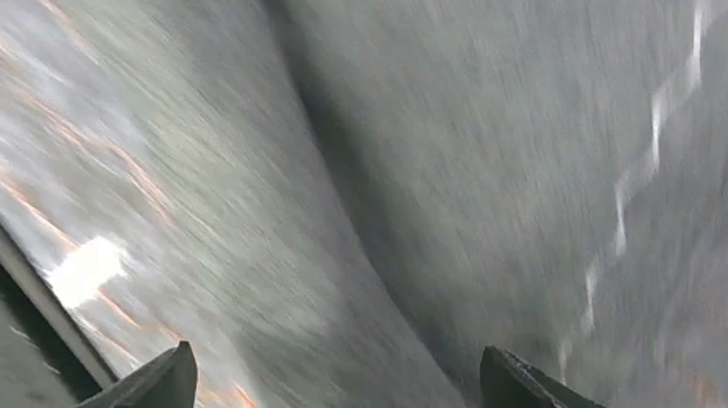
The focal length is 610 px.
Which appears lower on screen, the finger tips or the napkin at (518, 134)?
The finger tips.
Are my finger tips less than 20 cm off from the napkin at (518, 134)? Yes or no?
Yes.
